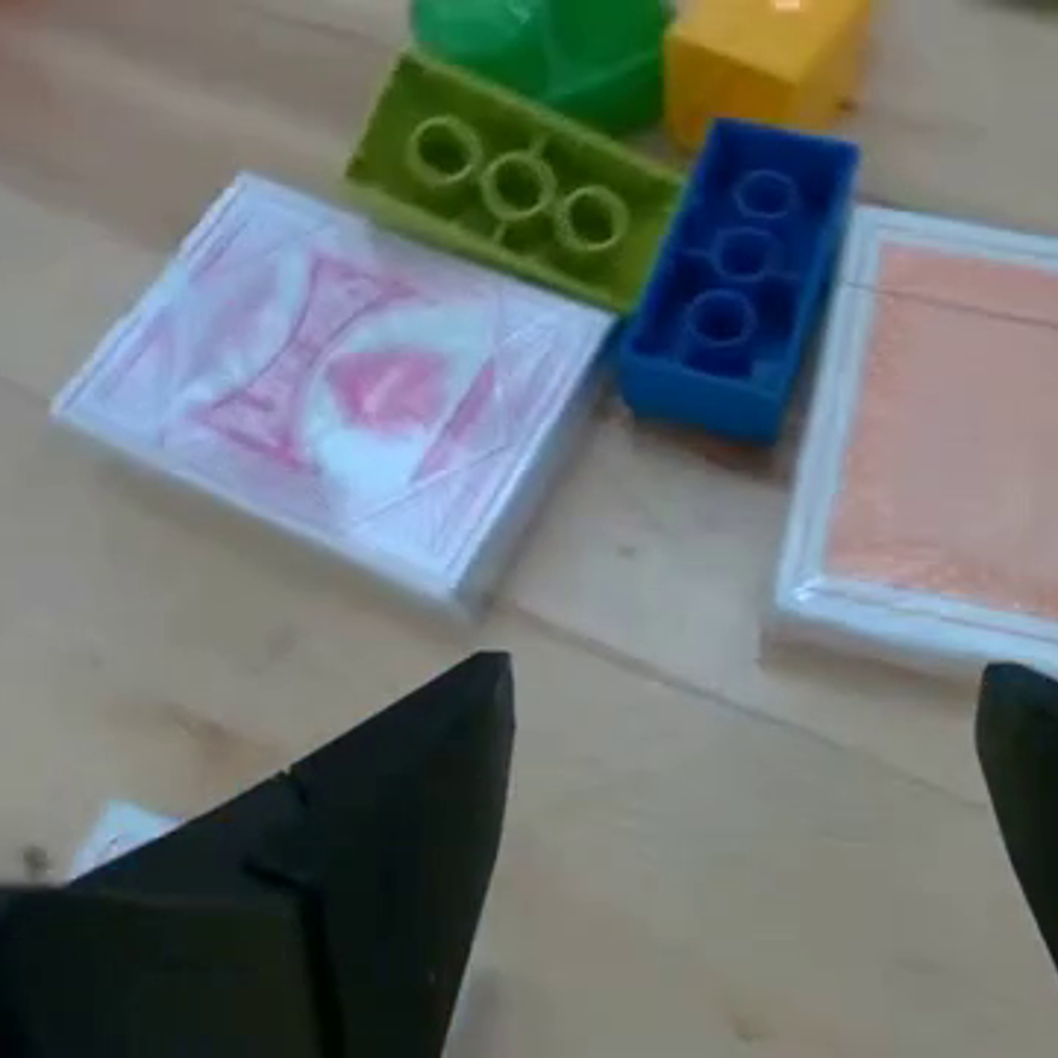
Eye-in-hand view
Of the lime green brick at (518, 180) and the pink-backed card deck at (345, 383), how many sit further right in the photo than the pink-backed card deck at (345, 383): none or one?
a) none b) one
b) one
If this photo were rotated a quarter turn counterclockwise, would the pink-backed card deck at (345, 383) end up below or above the blue brick at (742, 271)?
a) below b) above
a) below
If this image were mirrored left-to-right, would the orange-backed deck at (985, 456) then be to the right or left of the lime green brick at (518, 180)?
a) right b) left
b) left
Which side of the blue brick at (742, 271), right or left from the camera's view, is nearer to the orange-backed deck at (985, 456) for a hand to reach in?
a) left b) right
b) right
